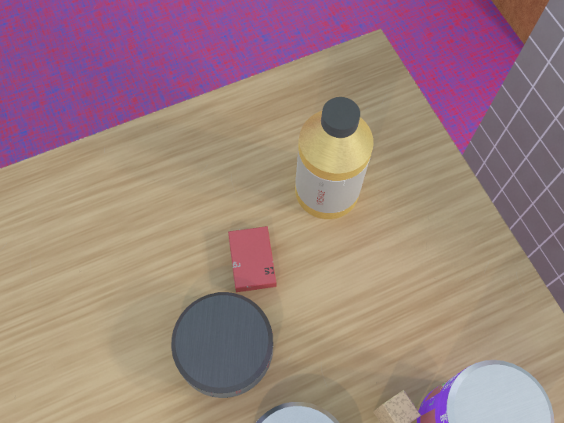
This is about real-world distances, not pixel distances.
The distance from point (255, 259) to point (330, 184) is 3.9 inches.
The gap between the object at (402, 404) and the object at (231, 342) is 3.8 inches.
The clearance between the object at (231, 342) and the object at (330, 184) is 4.3 inches.
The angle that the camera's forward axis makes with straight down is 24 degrees.
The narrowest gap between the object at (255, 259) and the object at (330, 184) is 1.6 inches.
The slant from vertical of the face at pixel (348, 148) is 34 degrees.
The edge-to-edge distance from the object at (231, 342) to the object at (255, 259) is 0.4 inches.
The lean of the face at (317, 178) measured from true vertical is 0 degrees.
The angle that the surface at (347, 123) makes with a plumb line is 89 degrees.
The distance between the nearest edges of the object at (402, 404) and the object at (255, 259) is 5.4 inches.
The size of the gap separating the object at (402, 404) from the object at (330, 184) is 6.8 inches.
